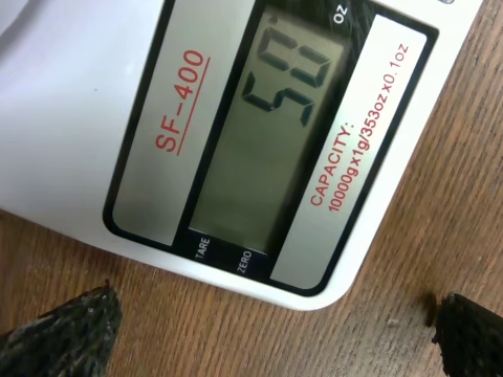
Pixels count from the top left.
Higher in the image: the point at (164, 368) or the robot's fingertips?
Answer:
the robot's fingertips
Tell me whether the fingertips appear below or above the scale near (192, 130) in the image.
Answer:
below
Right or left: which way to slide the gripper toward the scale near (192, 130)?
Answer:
left
